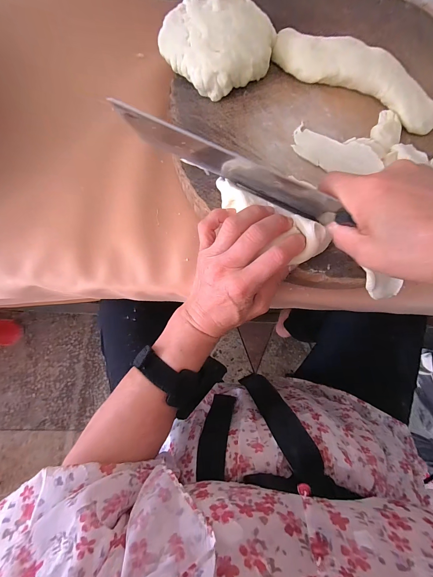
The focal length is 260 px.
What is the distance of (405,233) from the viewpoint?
151mm

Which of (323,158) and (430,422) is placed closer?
(323,158)

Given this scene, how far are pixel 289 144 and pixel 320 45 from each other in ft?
0.333

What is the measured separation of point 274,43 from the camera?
0.277 m

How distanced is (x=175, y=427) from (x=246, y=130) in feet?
1.139

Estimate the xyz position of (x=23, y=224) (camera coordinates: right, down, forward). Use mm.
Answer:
(-205, -68, 290)

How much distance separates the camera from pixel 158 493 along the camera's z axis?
17.8 cm

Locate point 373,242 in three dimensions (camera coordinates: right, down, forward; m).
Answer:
(0.104, -0.030, 0.168)

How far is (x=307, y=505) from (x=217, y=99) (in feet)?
1.218

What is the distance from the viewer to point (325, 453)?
9.53 inches

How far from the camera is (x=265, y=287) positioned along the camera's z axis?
0.235 m

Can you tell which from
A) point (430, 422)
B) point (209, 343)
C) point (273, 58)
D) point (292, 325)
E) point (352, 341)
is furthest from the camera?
point (430, 422)

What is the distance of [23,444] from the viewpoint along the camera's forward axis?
35.51 inches

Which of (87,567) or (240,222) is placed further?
(240,222)

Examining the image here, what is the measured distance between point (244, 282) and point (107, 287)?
0.161m

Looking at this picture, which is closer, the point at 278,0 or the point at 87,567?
the point at 87,567

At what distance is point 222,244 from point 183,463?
0.740 ft

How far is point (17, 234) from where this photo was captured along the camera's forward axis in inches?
11.37

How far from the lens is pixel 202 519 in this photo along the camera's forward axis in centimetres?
16.7

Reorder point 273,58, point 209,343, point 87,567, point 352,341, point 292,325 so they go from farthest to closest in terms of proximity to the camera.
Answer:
point 292,325 > point 352,341 > point 273,58 > point 209,343 > point 87,567

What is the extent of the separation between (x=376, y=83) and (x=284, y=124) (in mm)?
103

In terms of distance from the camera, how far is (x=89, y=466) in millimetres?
199

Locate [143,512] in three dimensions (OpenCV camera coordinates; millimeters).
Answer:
(-47, 147, 167)
